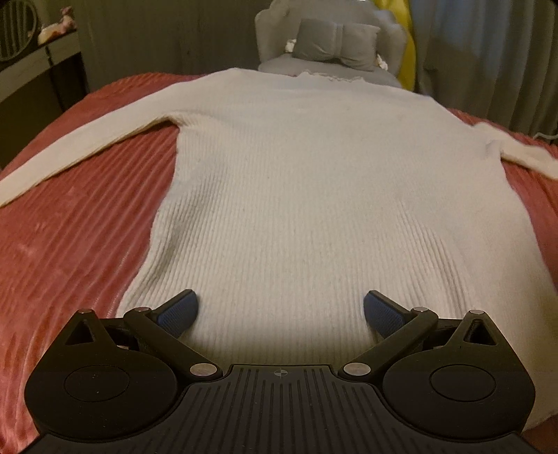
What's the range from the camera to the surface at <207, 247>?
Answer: The surface at <207, 247> has a depth from the camera of 15.4 centimeters.
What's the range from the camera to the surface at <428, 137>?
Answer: The surface at <428, 137> has a depth from the camera of 25.7 centimeters.
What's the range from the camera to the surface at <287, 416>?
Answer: The surface at <287, 416> has a depth from the camera of 4.5 centimeters.
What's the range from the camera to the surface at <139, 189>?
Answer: The surface at <139, 189> has a depth from the camera of 19.4 centimeters.
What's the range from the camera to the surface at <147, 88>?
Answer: The surface at <147, 88> has a depth from the camera of 37.1 centimeters.
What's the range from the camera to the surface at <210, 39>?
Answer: The surface at <210, 39> has a depth from the camera of 88.9 centimeters.
